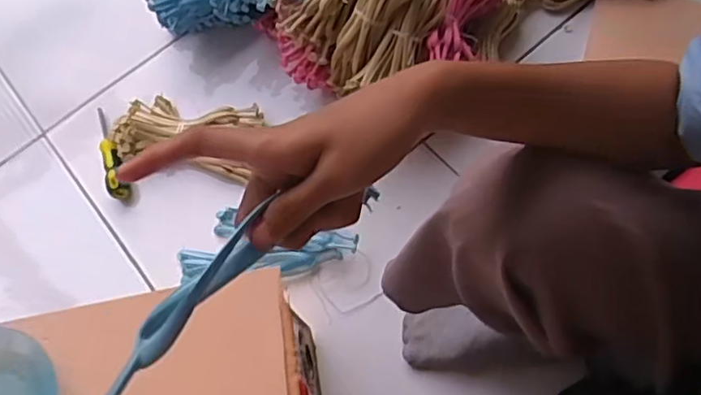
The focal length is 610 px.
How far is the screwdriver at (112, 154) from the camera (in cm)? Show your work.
Opposite edges: (97, 108), (129, 199)
Actual size across the view ≈ 13.7 cm
Size in pixels = √((129 - 97)² + (199 - 108)²) = 96 px
Depth = focal length · actual size / size in pixels = 610 · 13.7 / 96 = 87.1 cm
